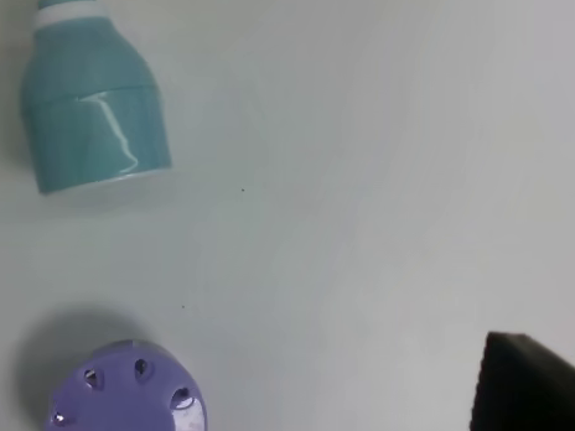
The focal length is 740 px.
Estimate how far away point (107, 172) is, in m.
0.312
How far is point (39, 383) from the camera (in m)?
0.395
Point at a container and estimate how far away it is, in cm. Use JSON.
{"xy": [127, 426], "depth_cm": 34.8}
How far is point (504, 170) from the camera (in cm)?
41.7
